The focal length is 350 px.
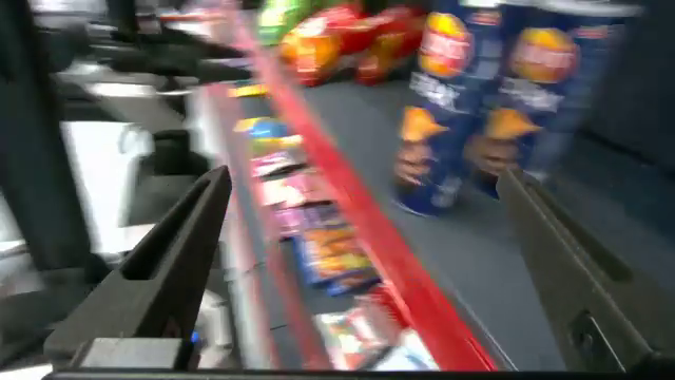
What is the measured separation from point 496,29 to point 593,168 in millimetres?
314

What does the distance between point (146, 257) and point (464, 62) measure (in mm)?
268

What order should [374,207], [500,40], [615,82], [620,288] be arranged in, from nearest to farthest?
[620,288], [500,40], [374,207], [615,82]

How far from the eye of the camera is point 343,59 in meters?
0.654

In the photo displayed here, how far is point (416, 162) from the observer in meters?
0.333

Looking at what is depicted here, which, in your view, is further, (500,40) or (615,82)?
(615,82)

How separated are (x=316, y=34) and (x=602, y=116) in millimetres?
465

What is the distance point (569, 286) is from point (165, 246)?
0.327ft

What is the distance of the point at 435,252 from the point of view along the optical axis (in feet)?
1.080

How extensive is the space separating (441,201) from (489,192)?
8.3 centimetres

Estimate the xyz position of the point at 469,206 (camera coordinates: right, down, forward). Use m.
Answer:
(0.147, 0.019, 0.378)

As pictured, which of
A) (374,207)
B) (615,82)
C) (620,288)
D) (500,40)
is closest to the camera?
(620,288)

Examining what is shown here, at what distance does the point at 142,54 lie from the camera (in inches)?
18.31

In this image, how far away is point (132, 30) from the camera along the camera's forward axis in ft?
1.483

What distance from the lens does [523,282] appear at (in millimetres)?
300

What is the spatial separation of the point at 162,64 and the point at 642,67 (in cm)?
64.4

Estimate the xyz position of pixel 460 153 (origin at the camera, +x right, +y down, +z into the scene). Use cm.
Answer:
(11.4, -3.2, 31.4)

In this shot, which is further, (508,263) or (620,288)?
(508,263)

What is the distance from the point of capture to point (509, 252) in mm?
327

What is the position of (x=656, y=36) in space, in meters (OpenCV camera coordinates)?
(0.406, -0.193, 0.432)

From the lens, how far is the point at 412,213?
0.370 meters

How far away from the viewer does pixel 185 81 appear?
499mm

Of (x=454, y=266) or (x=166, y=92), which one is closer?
(x=454, y=266)
